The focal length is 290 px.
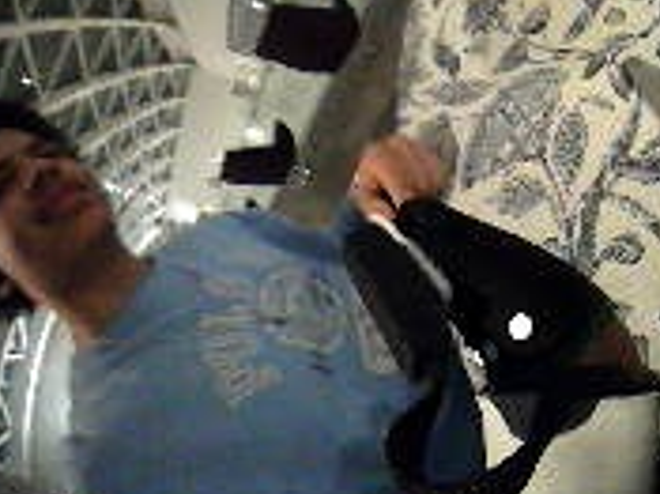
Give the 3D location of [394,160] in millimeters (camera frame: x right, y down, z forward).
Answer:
(57, -75, 246)

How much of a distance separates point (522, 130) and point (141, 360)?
40.8 centimetres

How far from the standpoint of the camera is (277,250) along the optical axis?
1.343ft

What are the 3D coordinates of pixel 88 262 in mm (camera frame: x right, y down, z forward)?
(-272, 28, 269)

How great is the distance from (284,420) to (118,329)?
205 mm

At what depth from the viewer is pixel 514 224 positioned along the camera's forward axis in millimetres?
192

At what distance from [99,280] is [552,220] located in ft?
1.420

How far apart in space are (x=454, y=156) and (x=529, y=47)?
124mm

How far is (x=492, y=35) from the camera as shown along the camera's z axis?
0.223 m

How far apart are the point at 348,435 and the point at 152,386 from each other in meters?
0.190

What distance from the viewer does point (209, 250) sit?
1.266 feet

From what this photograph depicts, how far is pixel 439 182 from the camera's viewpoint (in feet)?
0.853

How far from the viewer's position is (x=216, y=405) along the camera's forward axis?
0.246m

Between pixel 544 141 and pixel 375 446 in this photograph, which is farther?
pixel 375 446

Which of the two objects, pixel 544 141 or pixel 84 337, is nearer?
pixel 544 141

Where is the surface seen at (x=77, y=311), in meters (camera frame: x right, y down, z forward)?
(-0.287, 0.087, 0.265)

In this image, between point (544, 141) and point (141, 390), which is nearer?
point (544, 141)

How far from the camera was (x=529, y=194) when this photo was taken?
0.183 metres

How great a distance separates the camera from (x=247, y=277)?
14.16 inches

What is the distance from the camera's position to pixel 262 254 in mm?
397

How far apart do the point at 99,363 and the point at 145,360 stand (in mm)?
60
